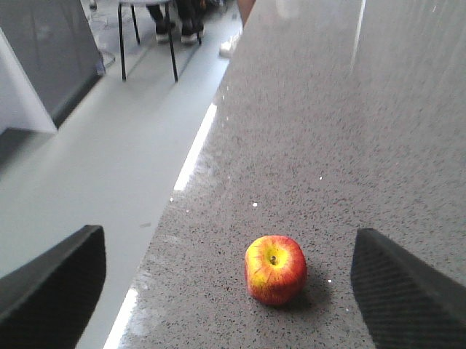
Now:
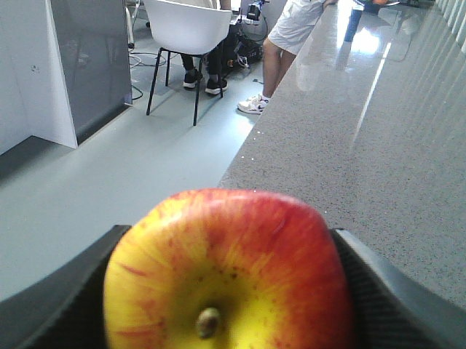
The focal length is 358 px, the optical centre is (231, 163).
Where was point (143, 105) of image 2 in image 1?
[117, 70]
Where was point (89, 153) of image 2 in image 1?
[70, 134]
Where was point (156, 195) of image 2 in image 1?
[149, 168]
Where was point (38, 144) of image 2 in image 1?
[16, 136]
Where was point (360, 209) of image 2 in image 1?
[364, 164]
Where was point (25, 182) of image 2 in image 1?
[11, 180]
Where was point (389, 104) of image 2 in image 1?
[383, 16]
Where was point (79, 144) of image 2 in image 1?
[57, 127]
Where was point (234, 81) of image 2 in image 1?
[211, 23]
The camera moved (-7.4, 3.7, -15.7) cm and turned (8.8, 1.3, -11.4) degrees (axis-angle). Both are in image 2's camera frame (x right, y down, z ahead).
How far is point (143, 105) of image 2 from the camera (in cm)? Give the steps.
In image 1: (117, 70)
Lens distortion: small
With the camera's turn undone = (117, 70) rotated by (-8.8, -1.3, 11.4) degrees = (127, 105)
Parallax in x = 127 - 143 = -16 px
Pixels from centre = 127 - 231 = -104 px
Depth = (focal length × move right - pixels from centre × move ahead) / parallax = (358 × (-7.4) - (-104) × (-15.7)) / (-16) = (-2649.2 - 1632.8) / (-16) = -4282 / (-16) = 267.6 cm
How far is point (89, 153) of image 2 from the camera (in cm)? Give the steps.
In image 1: (70, 134)
Lens distortion: small
With the camera's turn undone = (70, 134) rotated by (-8.8, -1.3, 11.4) degrees = (65, 157)
Parallax in x = 65 - 89 = -24 px
Pixels from centre = 65 - 231 = -166 px
Depth = (focal length × move right - pixels from centre × move ahead) / parallax = (358 × (-7.4) - (-166) × (-15.7)) / (-24) = (-2649.2 - 2606.2) / (-24) = -5255.4 / (-24) = 219.0 cm
